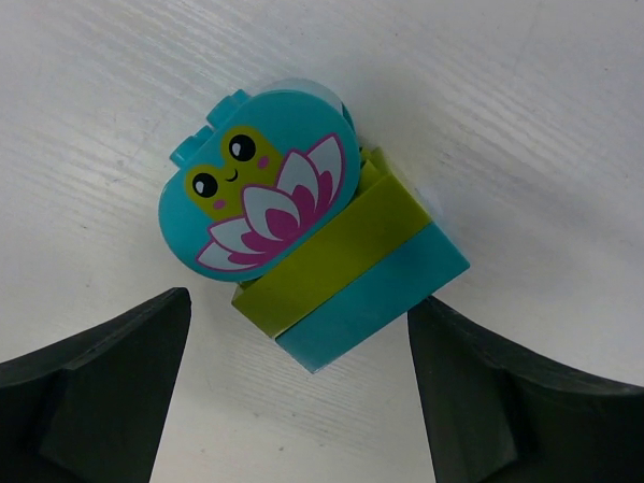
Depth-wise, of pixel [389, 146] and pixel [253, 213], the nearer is pixel [253, 213].
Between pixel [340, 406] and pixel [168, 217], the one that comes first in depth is pixel [168, 217].
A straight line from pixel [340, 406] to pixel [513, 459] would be 12.7 cm long.
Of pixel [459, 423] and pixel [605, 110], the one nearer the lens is pixel [459, 423].
